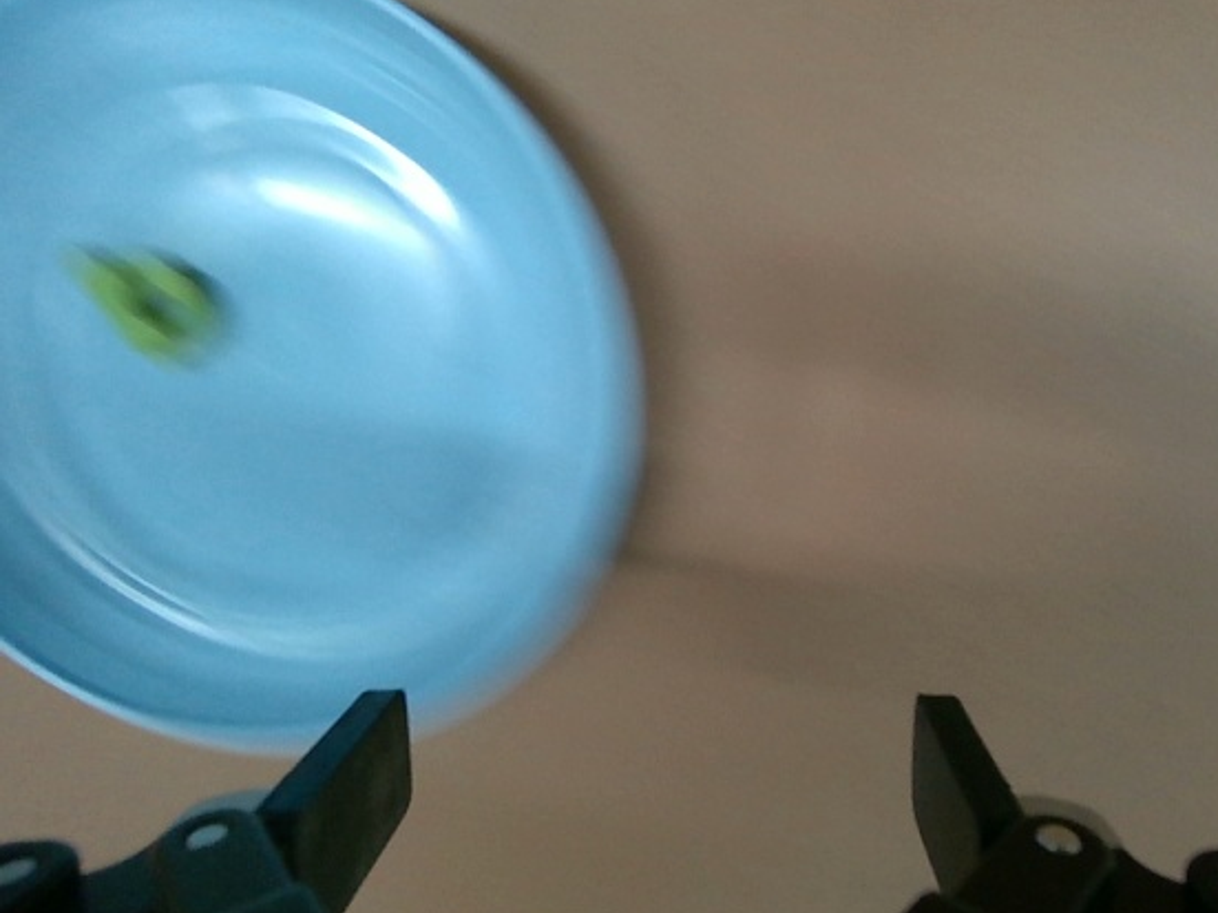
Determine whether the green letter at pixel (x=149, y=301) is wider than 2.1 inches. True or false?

False

